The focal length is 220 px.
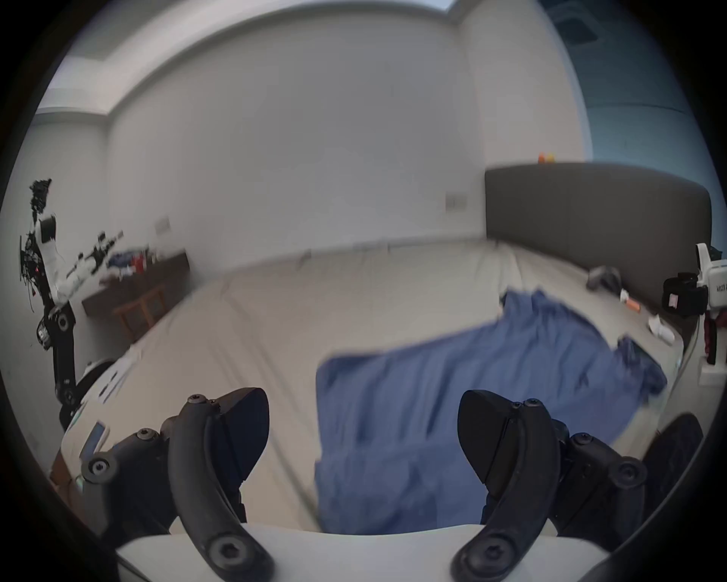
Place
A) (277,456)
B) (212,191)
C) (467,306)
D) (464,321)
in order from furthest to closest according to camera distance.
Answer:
(212,191) → (467,306) → (464,321) → (277,456)

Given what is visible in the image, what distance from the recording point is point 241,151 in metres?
1.03

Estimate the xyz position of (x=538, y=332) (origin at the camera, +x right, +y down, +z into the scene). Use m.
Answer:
(0.423, 0.097, 0.406)

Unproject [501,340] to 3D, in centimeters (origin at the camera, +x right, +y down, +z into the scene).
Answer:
(31.1, 11.1, 41.7)

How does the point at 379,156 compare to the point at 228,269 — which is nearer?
the point at 379,156

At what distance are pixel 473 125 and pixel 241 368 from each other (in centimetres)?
186.8

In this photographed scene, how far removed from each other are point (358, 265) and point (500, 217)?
1.04m

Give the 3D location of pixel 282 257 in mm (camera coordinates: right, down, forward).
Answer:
(-544, -228, 1358)

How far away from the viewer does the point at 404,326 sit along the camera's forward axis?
54.1 cm

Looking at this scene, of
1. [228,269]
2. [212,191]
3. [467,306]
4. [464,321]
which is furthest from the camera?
[228,269]

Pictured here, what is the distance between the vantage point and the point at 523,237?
1028 millimetres

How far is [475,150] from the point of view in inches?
46.84

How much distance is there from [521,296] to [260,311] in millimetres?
848

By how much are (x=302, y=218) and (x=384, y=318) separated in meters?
0.98

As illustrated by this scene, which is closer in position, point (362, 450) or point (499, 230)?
point (362, 450)

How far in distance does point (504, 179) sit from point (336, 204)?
3.605 ft

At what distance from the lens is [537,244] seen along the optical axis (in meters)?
0.93

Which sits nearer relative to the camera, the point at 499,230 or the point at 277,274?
the point at 277,274

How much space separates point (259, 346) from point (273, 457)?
1.054 ft

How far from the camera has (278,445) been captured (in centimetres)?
26.4

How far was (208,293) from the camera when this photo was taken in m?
0.96

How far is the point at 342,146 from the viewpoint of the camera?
1.12 metres

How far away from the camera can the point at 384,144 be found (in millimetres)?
1142
